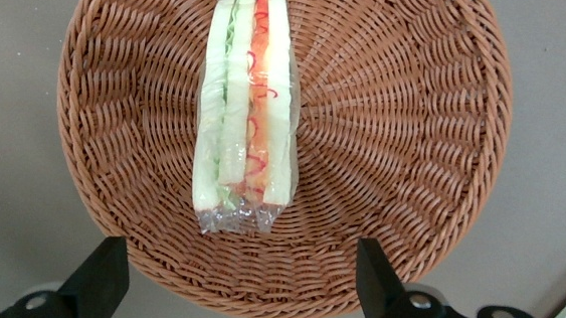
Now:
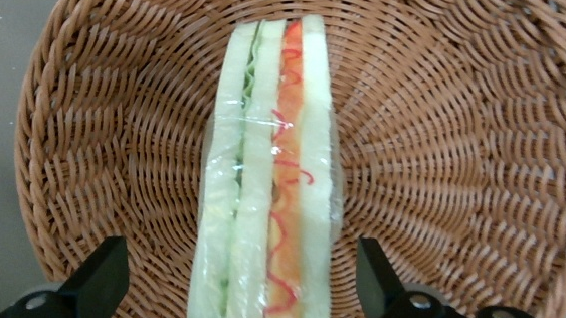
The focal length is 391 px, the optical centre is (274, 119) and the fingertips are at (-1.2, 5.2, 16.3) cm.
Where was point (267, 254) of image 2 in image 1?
[246, 142]
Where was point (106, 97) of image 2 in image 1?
[122, 62]
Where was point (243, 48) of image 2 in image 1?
[225, 13]
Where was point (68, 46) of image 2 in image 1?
[95, 19]
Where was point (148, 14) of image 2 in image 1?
out of view
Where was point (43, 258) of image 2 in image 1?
[81, 187]
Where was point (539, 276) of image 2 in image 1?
[464, 176]
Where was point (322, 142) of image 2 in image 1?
[283, 70]
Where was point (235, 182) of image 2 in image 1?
[222, 99]
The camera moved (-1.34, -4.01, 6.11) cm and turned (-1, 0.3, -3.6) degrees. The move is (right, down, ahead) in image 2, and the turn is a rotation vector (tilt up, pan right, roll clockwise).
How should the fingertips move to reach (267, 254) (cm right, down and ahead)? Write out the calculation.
Same point in image 1: (246, 142)
Lens distortion: small
With the camera's turn undone = (246, 142) rotated by (1, -0.3, 3.6) degrees = (243, 133)
Parallax in y = 133 - 254 = -121 px
Pixels from centre = 133 - 119 = 14 px
Depth = (focal length × move down - pixels from centre × move ahead) / parallax = (391 × (-4.01) - 14 × 6.11) / (-121) = (-1567.91 - 85.54) / (-121) = -1653.45 / (-121) = 13.7 cm
Right of the camera = (x - centre x) × depth / focal length = (267 - 274) × 13.7 / 391 = -0.2 cm
Down from the camera = (y - centre y) × depth / focal length = (254 - 119) × 13.7 / 391 = 4.7 cm
Offset = (right, down, depth) - fingertips = (-0.2, 4.7, 13.7) - (-1.2, 5.2, 16.3) = (1.0, -0.5, -2.6) cm
Would the fingertips close on that exact spot? maybe
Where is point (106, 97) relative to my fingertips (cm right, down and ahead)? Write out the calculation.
Same point in image 1: (122, 62)
Lens distortion: small
With the camera's turn undone = (122, 62) rotated by (1, -0.3, 3.6) degrees = (123, 45)
Parallax in y = 45 - 97 = -52 px
Pixels from centre = 45 - 119 = -74 px
Depth = (focal length × move down - pixels from centre × move ahead) / parallax = (391 × (-4.01) - (-74) × 6.11) / (-52) = (-1567.91 - (-452.14)) / (-52) = -1115.77 / (-52) = 21.5 cm
Right of the camera = (x - centre x) × depth / focal length = (106 - 274) × 21.5 / 391 = -9.2 cm
Down from the camera = (y - centre y) × depth / focal length = (97 - 119) × 21.5 / 391 = -1.2 cm
Offset = (right, down, depth) - fingertips = (-9.2, -1.2, 21.5) - (-1.2, 5.2, 16.3) = (-8.0, -6.4, 5.2) cm
Would the fingertips close on that exact spot? no
